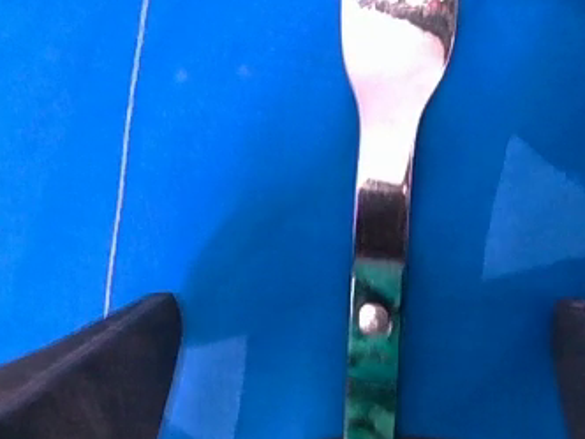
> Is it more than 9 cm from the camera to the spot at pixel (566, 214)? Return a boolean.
true
